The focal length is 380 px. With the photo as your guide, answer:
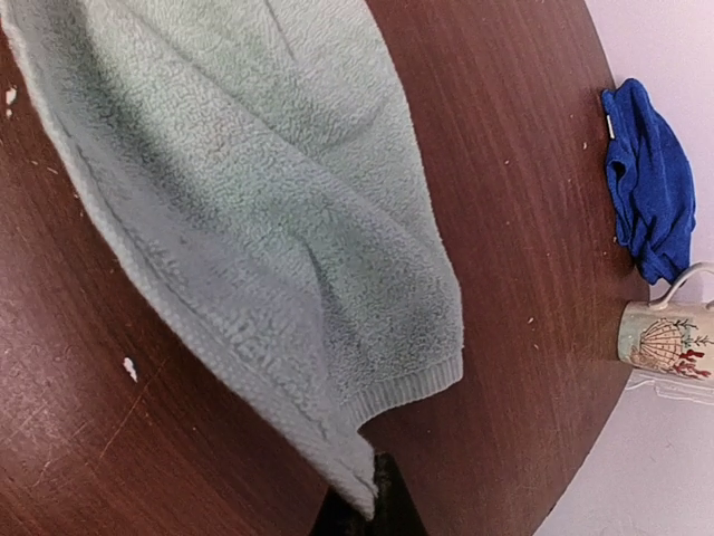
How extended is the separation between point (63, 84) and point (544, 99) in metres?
0.29

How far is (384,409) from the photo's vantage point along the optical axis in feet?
0.54

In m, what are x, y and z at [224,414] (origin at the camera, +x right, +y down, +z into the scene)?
(-0.052, 0.056, 0.129)

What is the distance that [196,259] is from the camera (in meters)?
0.11

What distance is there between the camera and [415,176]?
0.16 metres

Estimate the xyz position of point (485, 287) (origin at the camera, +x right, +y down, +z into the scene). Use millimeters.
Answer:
(70, 12, 208)

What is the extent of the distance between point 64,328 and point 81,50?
0.308 ft

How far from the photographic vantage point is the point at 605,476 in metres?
0.36

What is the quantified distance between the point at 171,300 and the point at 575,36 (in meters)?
0.41

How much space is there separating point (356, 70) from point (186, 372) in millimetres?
133

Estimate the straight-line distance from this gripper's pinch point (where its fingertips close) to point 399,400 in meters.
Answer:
0.07

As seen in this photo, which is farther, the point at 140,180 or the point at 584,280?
the point at 584,280

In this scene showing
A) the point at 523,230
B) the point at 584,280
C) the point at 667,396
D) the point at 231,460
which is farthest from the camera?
the point at 667,396

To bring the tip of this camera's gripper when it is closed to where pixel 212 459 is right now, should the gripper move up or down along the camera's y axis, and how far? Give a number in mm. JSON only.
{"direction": "down", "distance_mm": 21}

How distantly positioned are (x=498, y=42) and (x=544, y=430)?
0.30 metres

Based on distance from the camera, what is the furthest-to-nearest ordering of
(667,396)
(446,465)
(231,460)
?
(667,396) → (446,465) → (231,460)

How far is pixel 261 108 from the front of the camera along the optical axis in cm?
12.6

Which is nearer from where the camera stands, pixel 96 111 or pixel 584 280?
pixel 96 111

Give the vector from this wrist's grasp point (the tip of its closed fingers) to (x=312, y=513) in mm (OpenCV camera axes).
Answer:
(-25, 62, 60)

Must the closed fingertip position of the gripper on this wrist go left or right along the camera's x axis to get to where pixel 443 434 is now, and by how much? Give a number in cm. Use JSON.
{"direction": "right", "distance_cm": 4.4}

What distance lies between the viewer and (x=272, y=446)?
14.0 centimetres

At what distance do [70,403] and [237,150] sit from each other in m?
0.11

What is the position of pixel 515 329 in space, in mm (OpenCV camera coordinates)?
(99, 41, 229)

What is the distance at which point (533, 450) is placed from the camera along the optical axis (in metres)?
0.26

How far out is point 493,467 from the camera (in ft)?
0.76

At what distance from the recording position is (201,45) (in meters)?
0.11
